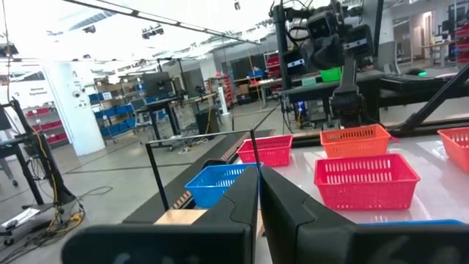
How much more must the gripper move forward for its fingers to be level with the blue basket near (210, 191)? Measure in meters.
0.291

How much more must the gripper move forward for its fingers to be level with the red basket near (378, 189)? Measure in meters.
0.197

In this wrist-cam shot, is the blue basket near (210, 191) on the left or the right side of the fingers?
left

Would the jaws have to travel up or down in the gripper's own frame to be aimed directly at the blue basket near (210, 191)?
down

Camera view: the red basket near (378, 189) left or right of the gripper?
right

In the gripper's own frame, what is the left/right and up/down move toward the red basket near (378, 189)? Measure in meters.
right 0.194, then down 0.136

